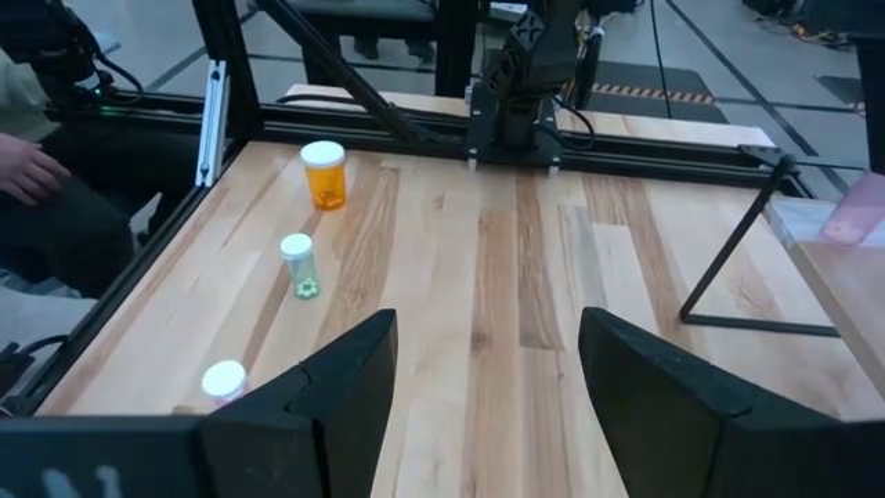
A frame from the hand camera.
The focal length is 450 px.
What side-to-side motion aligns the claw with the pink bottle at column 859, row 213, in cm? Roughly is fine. right 24 centimeters
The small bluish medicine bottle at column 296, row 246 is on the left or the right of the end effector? left
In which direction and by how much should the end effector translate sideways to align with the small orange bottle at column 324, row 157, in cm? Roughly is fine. left 15 centimeters
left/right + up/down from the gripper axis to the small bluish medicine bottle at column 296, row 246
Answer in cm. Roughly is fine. left 14 centimeters, down 8 centimeters
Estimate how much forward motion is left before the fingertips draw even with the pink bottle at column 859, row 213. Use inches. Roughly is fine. ~6 inches
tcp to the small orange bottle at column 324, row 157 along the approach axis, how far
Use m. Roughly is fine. ~0.39 meters
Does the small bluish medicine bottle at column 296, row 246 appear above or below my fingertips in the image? above
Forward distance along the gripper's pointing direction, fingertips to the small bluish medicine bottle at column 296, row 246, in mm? ~266 millimeters
